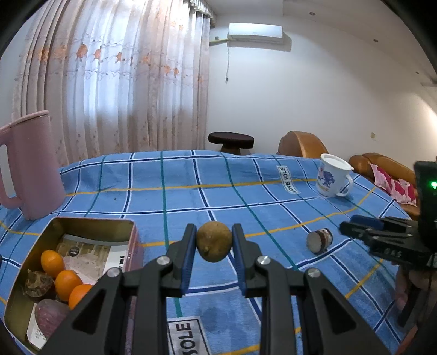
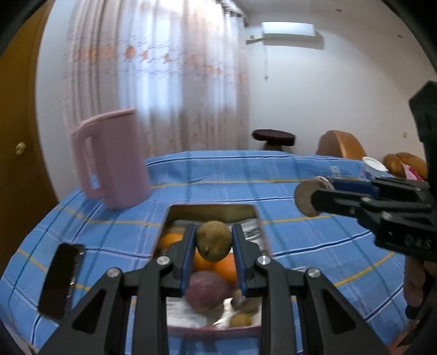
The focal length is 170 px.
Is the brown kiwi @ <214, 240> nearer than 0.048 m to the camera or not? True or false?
False
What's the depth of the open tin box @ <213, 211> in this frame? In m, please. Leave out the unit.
0.28
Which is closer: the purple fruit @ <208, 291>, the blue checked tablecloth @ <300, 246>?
purple fruit
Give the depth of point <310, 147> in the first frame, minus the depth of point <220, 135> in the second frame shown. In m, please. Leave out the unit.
-0.69
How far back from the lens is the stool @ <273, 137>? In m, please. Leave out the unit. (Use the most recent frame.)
1.95
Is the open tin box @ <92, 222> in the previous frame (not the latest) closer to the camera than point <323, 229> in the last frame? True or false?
True
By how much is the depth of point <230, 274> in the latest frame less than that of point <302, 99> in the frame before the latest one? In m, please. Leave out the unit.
1.81
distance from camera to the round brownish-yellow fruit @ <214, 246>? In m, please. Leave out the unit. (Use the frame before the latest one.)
0.10
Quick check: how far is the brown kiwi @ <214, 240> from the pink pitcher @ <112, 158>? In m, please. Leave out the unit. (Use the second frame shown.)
0.29
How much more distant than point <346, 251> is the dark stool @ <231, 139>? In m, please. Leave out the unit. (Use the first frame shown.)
1.78
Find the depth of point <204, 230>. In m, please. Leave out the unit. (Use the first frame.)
0.11
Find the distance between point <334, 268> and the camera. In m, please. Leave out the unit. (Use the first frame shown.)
0.17
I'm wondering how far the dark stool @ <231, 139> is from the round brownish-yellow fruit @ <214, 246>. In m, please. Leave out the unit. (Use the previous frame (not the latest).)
1.98
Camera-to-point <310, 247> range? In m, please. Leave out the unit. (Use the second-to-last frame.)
0.21
